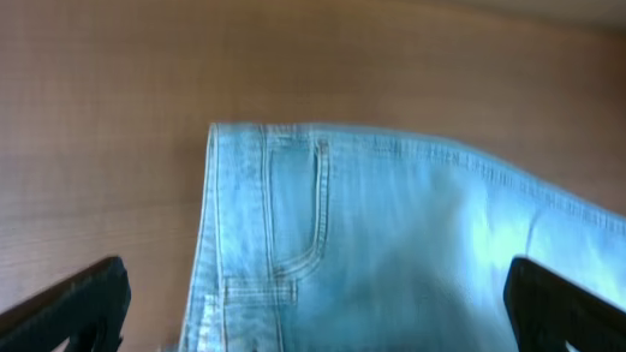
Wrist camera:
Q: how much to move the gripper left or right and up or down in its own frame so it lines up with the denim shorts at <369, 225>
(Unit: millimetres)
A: Move the gripper 43 mm right and 143 mm down.
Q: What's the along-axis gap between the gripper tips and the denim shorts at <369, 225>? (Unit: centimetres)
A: Looks like 19.8 cm.
